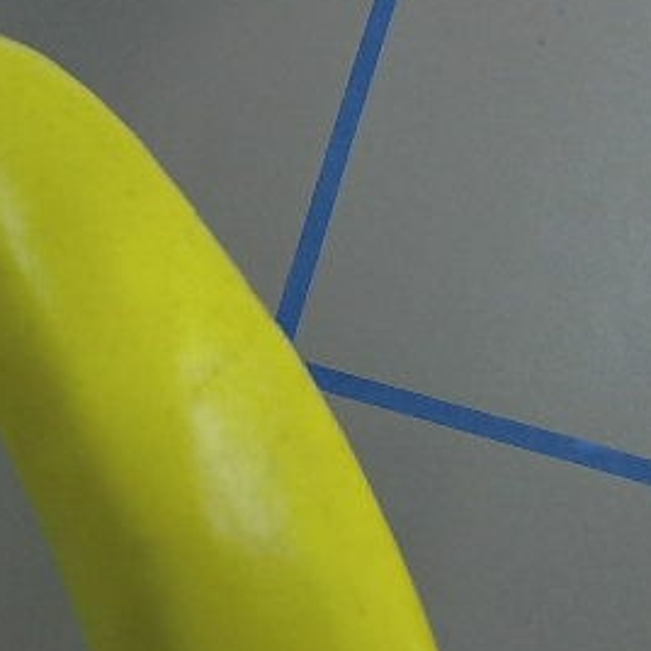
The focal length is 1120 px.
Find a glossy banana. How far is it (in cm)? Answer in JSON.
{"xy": [248, 608], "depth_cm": 13.1}
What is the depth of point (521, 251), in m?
0.471
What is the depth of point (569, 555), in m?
0.422
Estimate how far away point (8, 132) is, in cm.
16.6
